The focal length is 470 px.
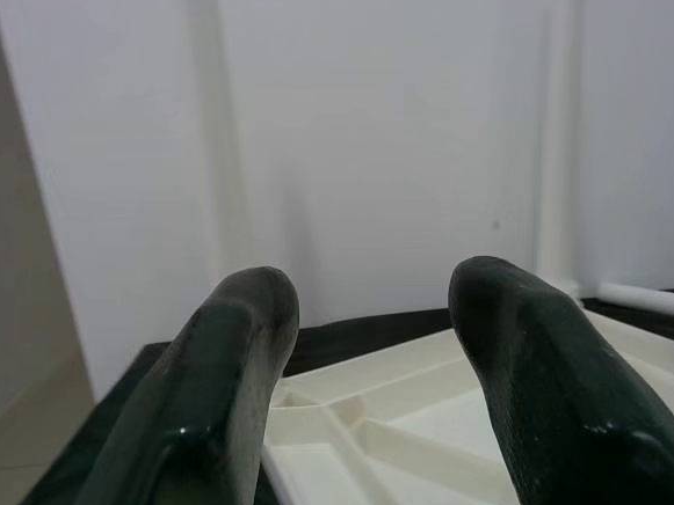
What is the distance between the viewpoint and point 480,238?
56.6cm

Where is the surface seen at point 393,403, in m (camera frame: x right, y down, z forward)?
(0.047, 0.124, 0.388)

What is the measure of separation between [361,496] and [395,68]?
1.407 ft

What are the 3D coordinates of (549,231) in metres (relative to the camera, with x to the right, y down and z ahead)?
(0.223, -0.023, 0.496)

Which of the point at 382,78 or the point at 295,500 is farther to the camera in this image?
the point at 382,78

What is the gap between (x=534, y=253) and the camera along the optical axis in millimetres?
526

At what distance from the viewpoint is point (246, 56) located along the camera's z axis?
0.509m

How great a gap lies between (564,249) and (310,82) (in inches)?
12.99

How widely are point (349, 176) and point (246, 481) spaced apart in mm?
496

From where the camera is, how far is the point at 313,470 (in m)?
0.313

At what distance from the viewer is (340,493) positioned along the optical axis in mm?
291

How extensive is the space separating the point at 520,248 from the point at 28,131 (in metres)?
0.578

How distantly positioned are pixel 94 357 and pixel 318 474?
40.1cm

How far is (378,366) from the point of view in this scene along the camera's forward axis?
1.358 ft

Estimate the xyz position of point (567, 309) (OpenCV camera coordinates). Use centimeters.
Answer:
(3.5, 0.9, 7.2)

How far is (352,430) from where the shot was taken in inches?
13.64

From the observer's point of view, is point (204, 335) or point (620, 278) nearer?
point (204, 335)

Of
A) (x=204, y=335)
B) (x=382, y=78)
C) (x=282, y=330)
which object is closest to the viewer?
(x=204, y=335)

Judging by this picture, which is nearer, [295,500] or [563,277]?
[295,500]

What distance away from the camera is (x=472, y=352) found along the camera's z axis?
95 mm

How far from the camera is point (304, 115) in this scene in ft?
1.744

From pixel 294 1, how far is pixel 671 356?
494 mm

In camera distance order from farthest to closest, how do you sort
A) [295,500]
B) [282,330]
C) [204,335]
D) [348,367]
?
[348,367], [295,500], [282,330], [204,335]
